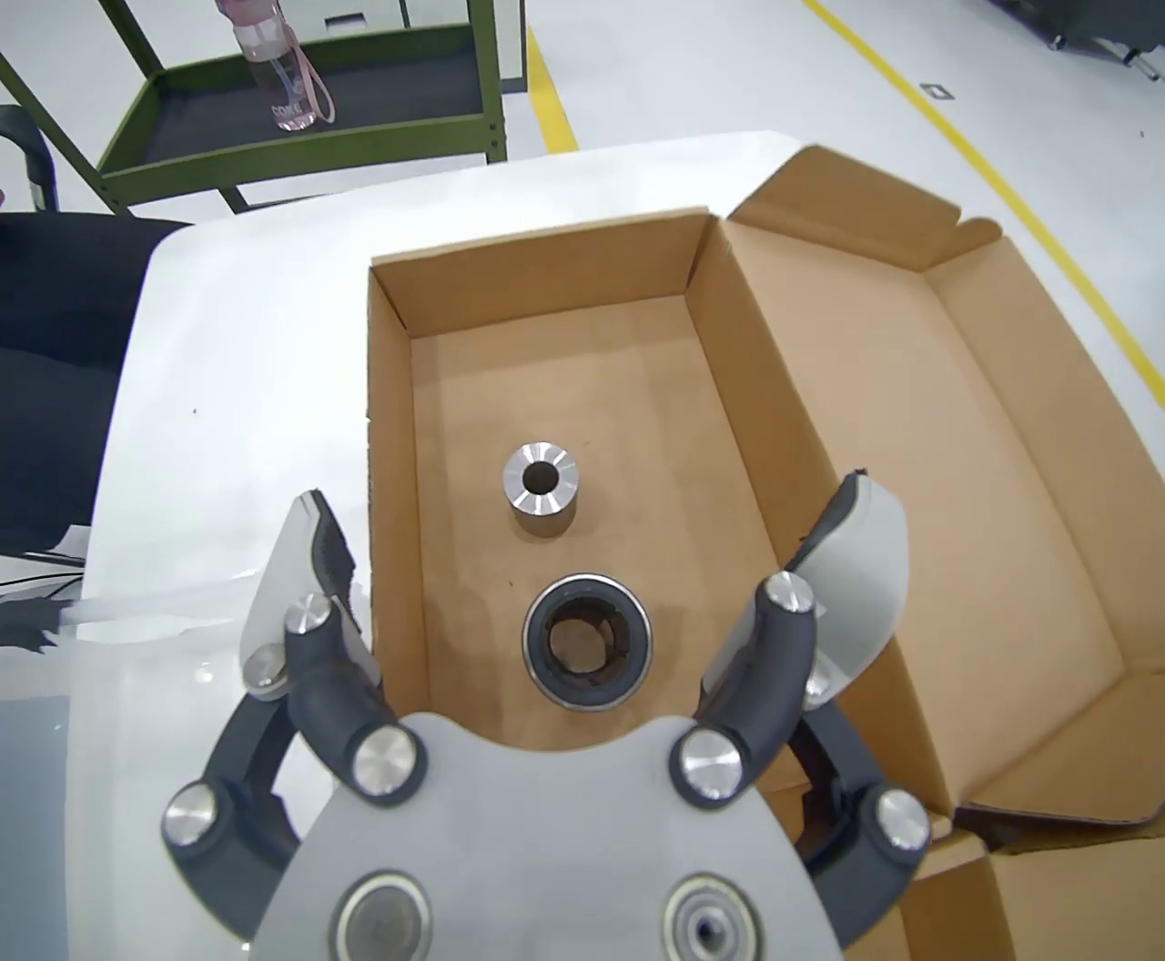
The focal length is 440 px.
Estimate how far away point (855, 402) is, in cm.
21.9
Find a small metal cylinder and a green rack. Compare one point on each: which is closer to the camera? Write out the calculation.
Small metal cylinder: pixel (540, 479), depth ≈ 22.3 cm
Green rack: pixel (419, 91), depth ≈ 72.9 cm
Comparison: 22.3 < 72.9
Closer to the camera: small metal cylinder
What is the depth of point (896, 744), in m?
0.169
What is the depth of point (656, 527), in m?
0.252
